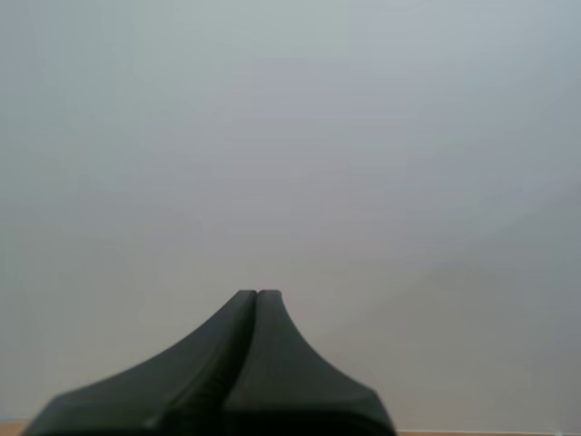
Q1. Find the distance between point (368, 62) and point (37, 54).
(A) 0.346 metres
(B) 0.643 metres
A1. A

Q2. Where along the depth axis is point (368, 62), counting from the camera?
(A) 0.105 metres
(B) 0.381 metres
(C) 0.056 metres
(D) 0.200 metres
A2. B

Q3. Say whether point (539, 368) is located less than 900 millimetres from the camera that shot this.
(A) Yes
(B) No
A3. A

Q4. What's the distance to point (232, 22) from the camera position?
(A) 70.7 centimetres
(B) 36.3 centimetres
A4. B

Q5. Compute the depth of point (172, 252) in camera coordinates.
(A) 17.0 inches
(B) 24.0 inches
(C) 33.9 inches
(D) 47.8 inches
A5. A

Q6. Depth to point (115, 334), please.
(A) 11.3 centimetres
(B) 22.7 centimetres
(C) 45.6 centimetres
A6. C

